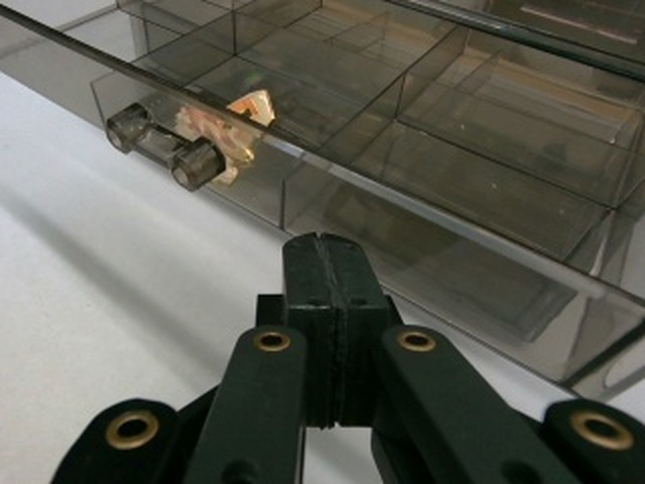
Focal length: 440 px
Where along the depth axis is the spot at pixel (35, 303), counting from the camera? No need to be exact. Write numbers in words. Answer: One hundred sixty-four millimetres.
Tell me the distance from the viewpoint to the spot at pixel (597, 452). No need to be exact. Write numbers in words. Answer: Fifty-three millimetres.
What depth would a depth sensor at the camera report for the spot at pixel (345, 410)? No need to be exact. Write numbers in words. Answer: Seventy-nine millimetres.
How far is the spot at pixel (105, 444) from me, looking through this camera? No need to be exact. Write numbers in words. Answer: Fifty millimetres.
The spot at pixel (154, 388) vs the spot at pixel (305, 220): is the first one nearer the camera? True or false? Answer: False.
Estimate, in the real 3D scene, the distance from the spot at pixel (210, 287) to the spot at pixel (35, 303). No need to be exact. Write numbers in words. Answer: Seventy millimetres.
